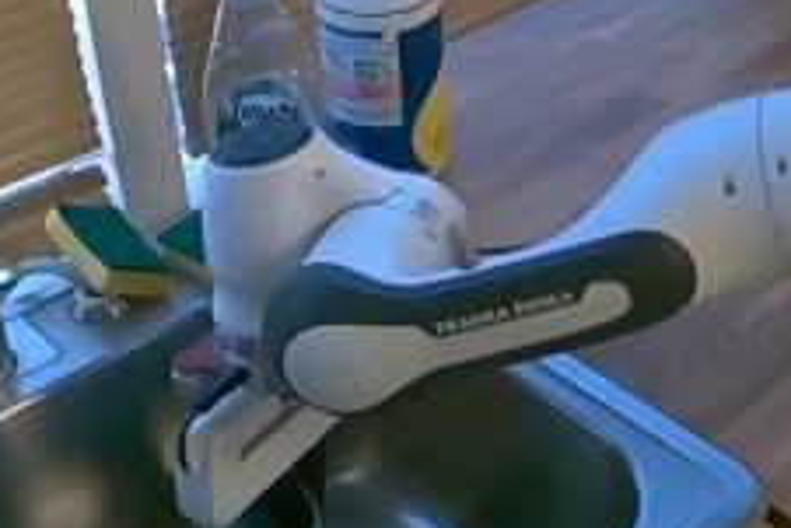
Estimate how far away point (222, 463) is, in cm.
92.0
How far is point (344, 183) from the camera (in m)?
0.887
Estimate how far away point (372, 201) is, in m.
0.886
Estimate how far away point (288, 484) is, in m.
1.011
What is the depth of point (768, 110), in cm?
79.5
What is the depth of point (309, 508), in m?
1.044
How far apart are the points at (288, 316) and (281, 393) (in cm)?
16.8
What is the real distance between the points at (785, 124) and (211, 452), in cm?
42.9
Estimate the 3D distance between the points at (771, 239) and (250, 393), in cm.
37.9
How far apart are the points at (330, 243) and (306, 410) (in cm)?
19.7
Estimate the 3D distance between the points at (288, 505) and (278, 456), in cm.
6.7
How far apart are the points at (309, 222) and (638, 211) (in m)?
0.229
